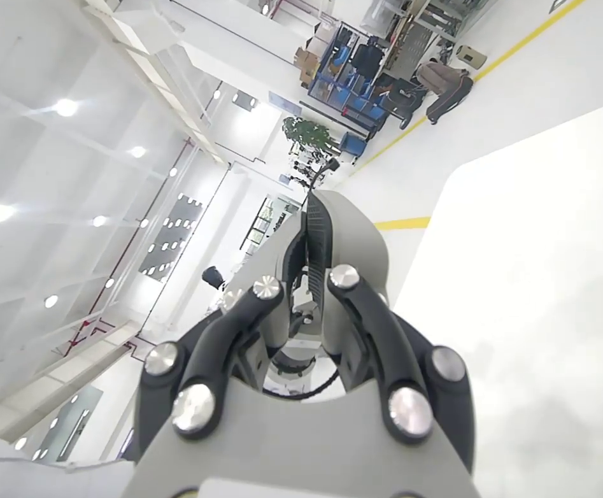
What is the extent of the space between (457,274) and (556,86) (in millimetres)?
1619

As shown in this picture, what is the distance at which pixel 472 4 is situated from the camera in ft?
9.52

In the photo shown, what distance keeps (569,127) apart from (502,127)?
1.59 m

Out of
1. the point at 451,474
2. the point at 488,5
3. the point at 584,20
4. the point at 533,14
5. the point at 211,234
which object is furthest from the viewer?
the point at 211,234

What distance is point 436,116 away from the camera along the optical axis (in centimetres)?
262.2

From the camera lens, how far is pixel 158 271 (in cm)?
710.0

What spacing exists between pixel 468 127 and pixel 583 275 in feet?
7.11

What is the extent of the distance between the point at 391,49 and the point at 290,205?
156.45 inches

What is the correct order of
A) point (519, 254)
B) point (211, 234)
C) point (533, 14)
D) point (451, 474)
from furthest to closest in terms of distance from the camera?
1. point (211, 234)
2. point (533, 14)
3. point (519, 254)
4. point (451, 474)

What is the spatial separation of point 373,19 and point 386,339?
4612 mm

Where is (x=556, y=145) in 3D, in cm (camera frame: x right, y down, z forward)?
(44.2, -18.2, 46.5)

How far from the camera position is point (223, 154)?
6544mm

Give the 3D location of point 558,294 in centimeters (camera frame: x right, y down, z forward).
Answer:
(34.0, 5.6, 38.4)

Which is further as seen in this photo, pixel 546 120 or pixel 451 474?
pixel 546 120

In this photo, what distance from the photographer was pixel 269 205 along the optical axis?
668.3 cm

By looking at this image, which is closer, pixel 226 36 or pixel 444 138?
pixel 444 138

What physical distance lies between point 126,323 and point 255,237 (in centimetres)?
375.6

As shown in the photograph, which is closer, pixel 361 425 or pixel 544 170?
pixel 361 425

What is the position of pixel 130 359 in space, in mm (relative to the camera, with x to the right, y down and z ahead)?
(-3911, 2429, 6963)

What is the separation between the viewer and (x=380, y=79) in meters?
3.74

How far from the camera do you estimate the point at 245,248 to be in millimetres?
6879

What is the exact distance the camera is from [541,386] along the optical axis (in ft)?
1.20

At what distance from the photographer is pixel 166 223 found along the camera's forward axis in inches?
273.90
